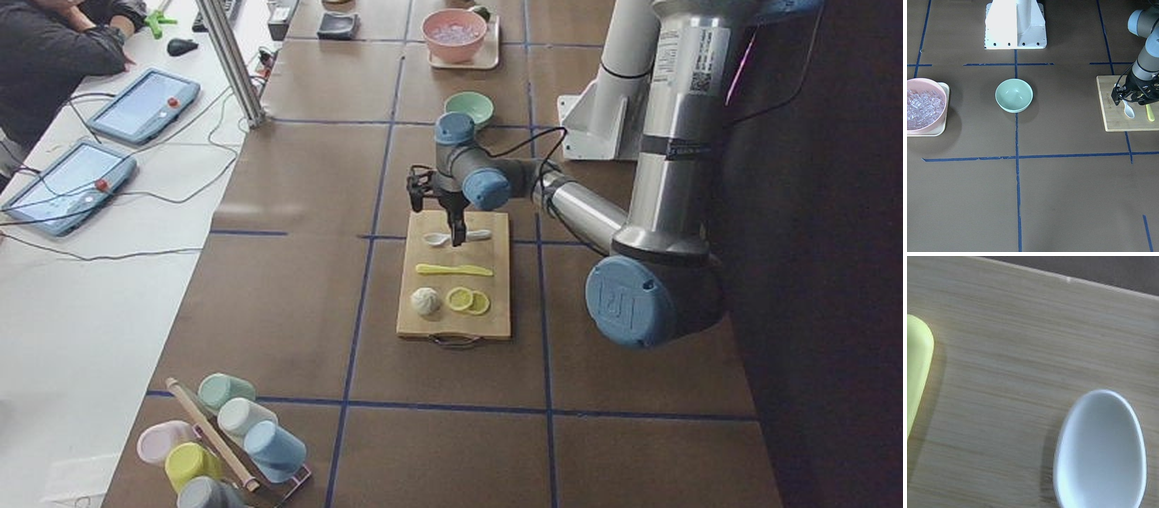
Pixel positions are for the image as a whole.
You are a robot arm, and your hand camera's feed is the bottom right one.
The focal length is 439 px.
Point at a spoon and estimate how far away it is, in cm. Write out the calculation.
Pixel: (1099, 465)
Opposite edges: (1054, 488), (1145, 488)
Size in pixels = 1145 - 1054 = 91 px
True size ≈ 3.3 cm
Distance = focal length × true size / size in pixels = 439 × 3.3 / 91 = 15.9 cm
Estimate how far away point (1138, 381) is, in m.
0.17
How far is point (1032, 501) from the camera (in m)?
0.17
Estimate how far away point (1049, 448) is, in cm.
17.0
